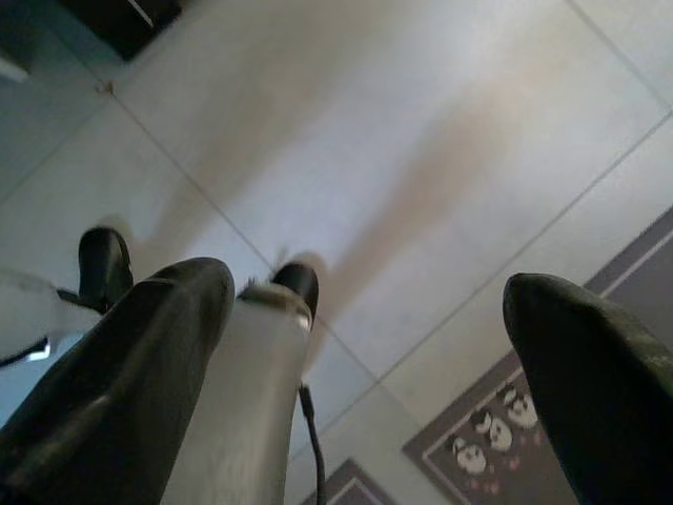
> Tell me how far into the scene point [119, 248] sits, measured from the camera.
0.615m from the camera.
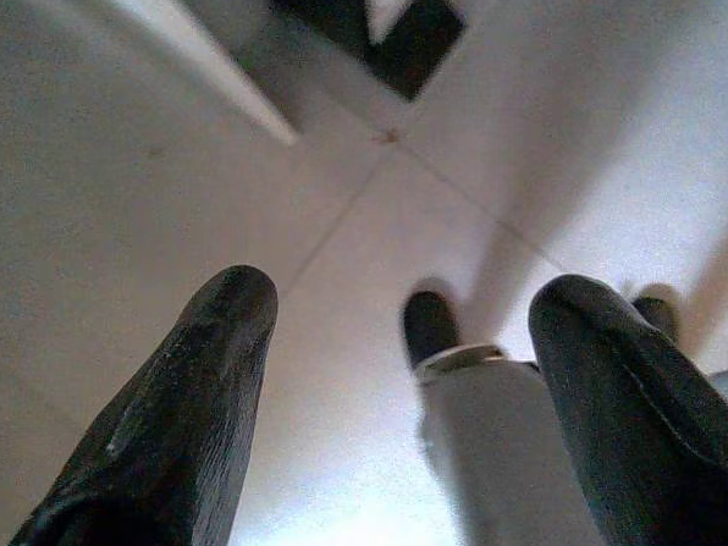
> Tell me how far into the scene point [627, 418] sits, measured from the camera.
0.068m from the camera.
